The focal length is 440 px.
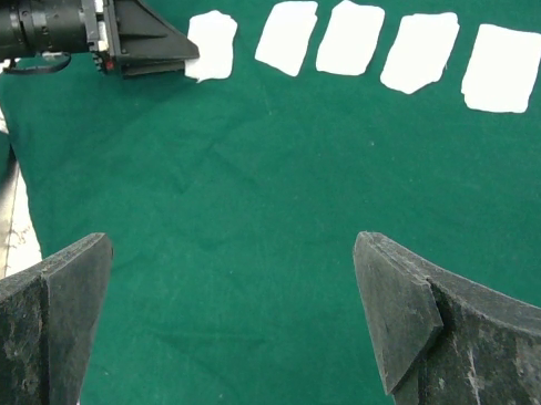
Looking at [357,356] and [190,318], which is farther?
[190,318]

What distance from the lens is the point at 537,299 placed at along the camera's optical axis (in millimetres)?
313

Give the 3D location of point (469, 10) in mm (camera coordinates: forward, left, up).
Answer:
(374, -171, 165)

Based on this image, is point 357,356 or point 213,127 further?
point 213,127

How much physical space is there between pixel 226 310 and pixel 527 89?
11.96 inches

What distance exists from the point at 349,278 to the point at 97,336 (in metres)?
0.25

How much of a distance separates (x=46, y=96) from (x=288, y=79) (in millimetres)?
304

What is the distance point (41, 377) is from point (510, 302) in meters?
0.10

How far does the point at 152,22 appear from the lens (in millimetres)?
408

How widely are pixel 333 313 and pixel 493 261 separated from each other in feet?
0.41

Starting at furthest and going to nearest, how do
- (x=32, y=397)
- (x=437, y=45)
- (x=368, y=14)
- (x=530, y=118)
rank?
(x=368, y=14), (x=437, y=45), (x=530, y=118), (x=32, y=397)

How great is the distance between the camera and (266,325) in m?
0.37

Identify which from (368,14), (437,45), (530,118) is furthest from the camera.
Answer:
(368,14)

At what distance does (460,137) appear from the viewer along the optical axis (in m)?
0.35

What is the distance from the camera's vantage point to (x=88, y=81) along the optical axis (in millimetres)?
495

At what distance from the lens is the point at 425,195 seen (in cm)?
35.3

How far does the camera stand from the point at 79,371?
0.391 ft

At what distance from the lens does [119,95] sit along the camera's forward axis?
47.5 centimetres

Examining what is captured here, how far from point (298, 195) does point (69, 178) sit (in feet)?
0.86

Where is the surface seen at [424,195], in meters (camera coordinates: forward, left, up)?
(0.353, -0.122, 0.006)

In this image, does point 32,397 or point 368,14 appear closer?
point 32,397

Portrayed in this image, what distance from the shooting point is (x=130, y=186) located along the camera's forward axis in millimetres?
444

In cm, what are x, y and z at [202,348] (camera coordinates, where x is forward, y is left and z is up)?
(38.1, 6.0, -12.7)
